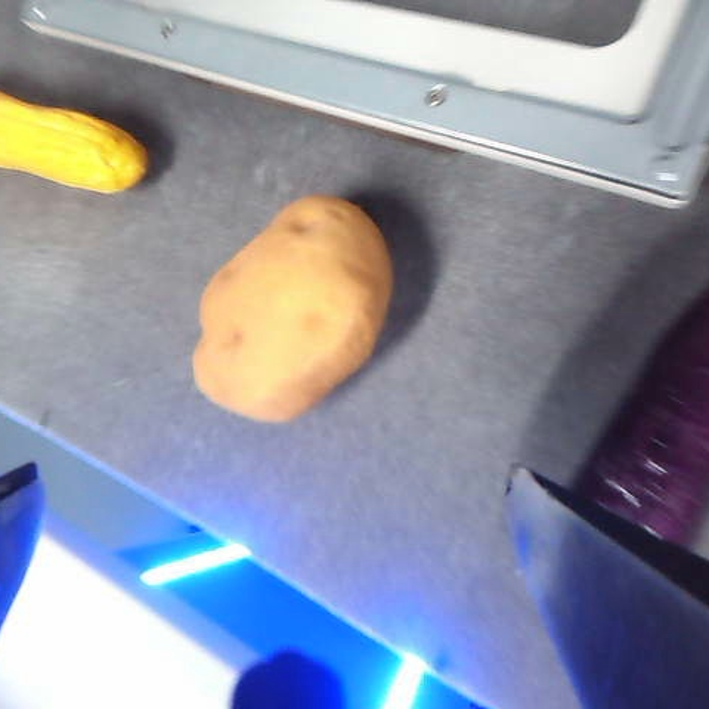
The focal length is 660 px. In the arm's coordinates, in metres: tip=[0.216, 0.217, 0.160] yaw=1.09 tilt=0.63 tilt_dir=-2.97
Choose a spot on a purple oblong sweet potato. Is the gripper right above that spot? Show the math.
Purple oblong sweet potato: pixel (680, 429)
Spot straight below the gripper: (422, 458)
Gap right in the image ≈ 0.084 m
Gap up in the image ≈ 0.011 m
Image right, in the arm's axes = (cos(yaw), sin(yaw)) = (cos(1.09), sin(1.09)) = (0.462, 0.887)
Image up, in the arm's axes = (-sin(yaw), cos(yaw)) = (-0.887, 0.462)
Move = gap right × image right + gap up × image up = 0.084 × (0.462, 0.887) + 0.011 × (-0.887, 0.462) = (0.029, 0.080) m
Goal = tip + move = (0.216, 0.217) + (0.029, 0.080) = (0.245, 0.297) m
Distance to move = √(0.029² + 0.080²) = 0.085 m
Lined up (within 0.02 m)? 0.085 ≥ 0.02, so no
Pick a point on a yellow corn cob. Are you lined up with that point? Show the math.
Yellow corn cob: pixel (37, 136)
Spot straight below the gripper: (422, 458)
Gap right in the image ≈ -0.171 m
Gap up in the image ≈ 0.146 m
Image right, in the arm's axes = (cos(yaw), sin(yaw)) = (cos(1.09), sin(1.09)) = (0.462, 0.887)
Image up, in the arm's axes = (-sin(yaw), cos(yaw)) = (-0.887, 0.462)
Move = gap right × image right + gap up × image up = -0.171 × (0.462, 0.887) + 0.146 × (-0.887, 0.462) = (-0.209, -0.084) m
Goal = tip + move = (0.216, 0.217) + (-0.209, -0.084) = (0.007, 0.133) m
Distance to move = √((-0.209)² + (-0.084)²) = 0.225 m
Lined up (within 0.02 m)? 0.225 ≥ 0.02, so no
